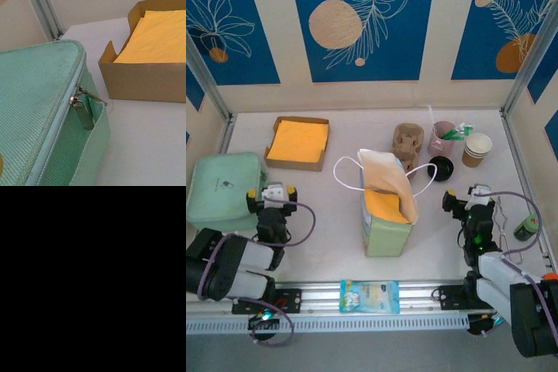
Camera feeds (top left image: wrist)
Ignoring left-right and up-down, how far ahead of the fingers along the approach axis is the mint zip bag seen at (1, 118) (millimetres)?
74 millimetres
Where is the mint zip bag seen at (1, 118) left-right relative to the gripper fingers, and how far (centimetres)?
left 9 centimetres
